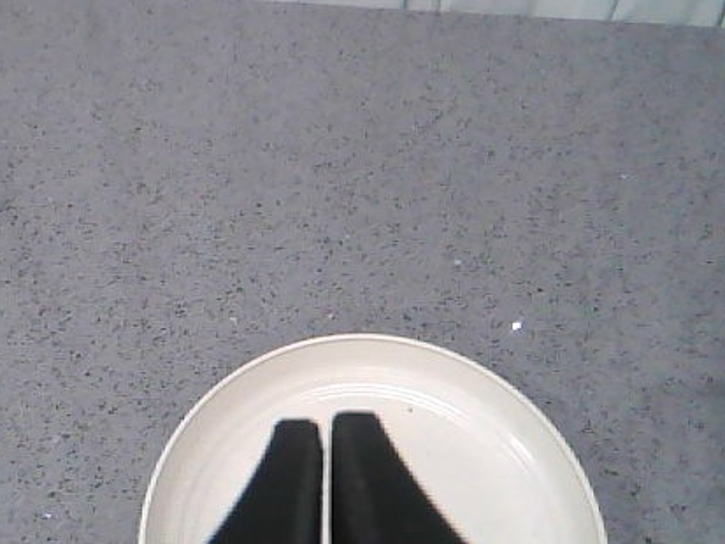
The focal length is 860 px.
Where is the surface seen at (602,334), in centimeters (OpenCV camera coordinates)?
(13.0, 3.4, 48.0)

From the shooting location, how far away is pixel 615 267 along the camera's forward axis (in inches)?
20.17

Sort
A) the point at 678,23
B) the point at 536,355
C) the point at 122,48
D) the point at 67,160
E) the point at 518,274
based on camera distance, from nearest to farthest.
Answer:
the point at 536,355 → the point at 518,274 → the point at 67,160 → the point at 122,48 → the point at 678,23

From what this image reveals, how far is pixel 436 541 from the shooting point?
8.6 centimetres

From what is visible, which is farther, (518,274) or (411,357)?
(518,274)

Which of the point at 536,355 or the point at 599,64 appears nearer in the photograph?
the point at 536,355

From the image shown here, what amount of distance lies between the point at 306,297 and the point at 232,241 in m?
0.060

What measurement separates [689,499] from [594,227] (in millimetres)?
174

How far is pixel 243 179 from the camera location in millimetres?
538

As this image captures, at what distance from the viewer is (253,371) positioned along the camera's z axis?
0.418 meters

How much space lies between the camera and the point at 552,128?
0.589 metres

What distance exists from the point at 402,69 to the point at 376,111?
0.051 metres

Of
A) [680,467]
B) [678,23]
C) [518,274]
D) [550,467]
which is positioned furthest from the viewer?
[678,23]

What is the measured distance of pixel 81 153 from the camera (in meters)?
0.545

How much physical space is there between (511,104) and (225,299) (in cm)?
25.3

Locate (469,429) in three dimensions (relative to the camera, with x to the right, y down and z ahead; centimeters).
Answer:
(5.1, 7.5, 42.3)

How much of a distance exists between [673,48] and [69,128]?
0.436 metres

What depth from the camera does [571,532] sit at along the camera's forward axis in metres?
0.386

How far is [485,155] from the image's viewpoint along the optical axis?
22.35 inches

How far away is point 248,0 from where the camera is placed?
663 mm

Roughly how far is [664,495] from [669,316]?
109 mm

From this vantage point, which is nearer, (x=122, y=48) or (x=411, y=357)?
(x=411, y=357)

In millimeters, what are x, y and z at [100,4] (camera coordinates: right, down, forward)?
(-196, -201, 648)
